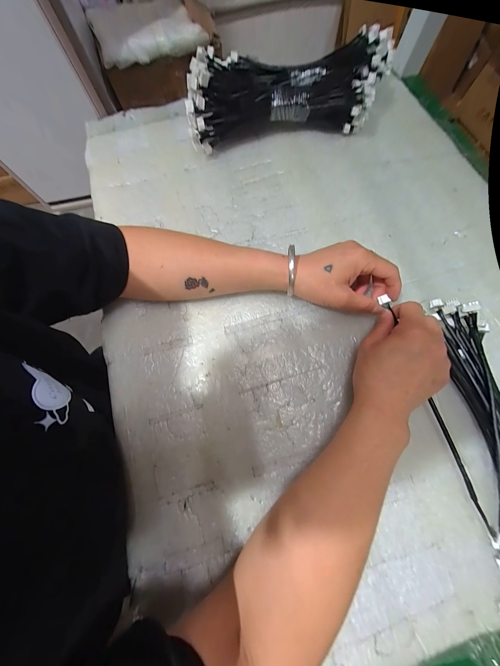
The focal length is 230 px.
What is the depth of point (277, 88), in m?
0.31
